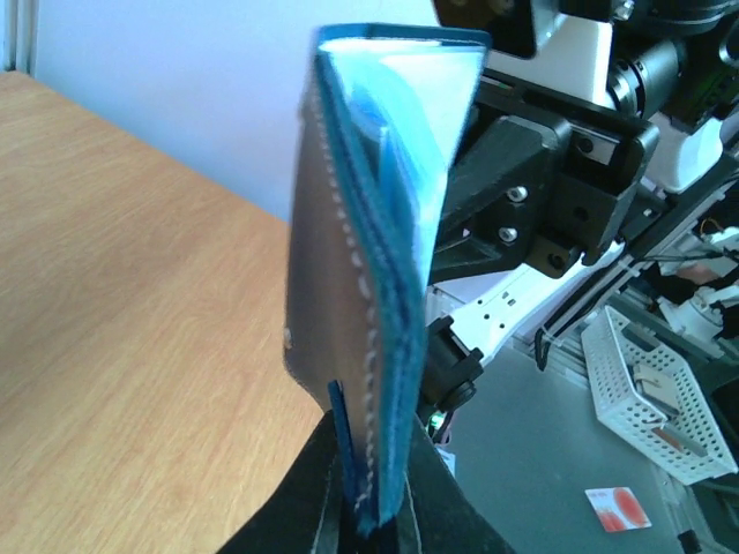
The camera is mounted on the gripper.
| measured depth of the spot at pixel <614, 510> (meters) | 0.619 |
| Distance (the spot at pixel <238, 194>, the spot at pixel <590, 369>) (meters) | 0.718 |
| depth at the spot at pixel <527, 181> (meters) | 0.159 |
| Euclidean the spot at pixel <243, 256>–the spot at pixel <187, 155> (meters) | 0.242 |
| the spot at pixel <187, 155> minus the spot at pixel <243, 256> depth (meters) | 0.111 |
| the spot at pixel <590, 369> z distance from camera (meters) | 0.842 |
| nearest to cam (the spot at pixel <238, 194>|the spot at pixel <29, 451>) | spot at pixel <29, 451> |
| estimated 3D distance, the spot at pixel <614, 510> to the spot at pixel <29, 451> (meters) | 0.692 |
